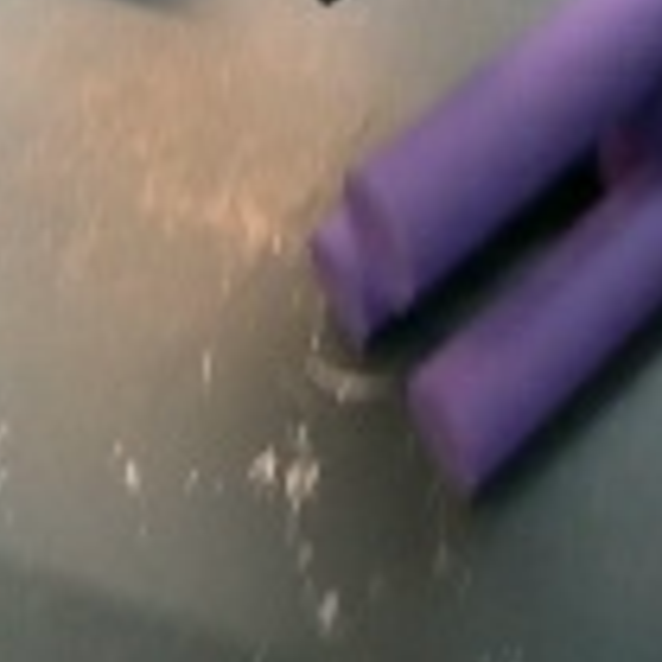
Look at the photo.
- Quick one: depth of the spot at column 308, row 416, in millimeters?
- The depth is 160 millimeters.
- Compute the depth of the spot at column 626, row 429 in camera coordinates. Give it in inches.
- About 6.1 inches from the camera.
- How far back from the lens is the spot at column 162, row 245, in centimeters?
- Its depth is about 17.7 centimeters.
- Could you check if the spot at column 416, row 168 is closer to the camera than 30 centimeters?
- Yes.
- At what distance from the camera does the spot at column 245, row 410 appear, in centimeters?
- Close to 16.2 centimeters.
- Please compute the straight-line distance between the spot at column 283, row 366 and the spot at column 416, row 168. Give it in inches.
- roughly 1.7 inches
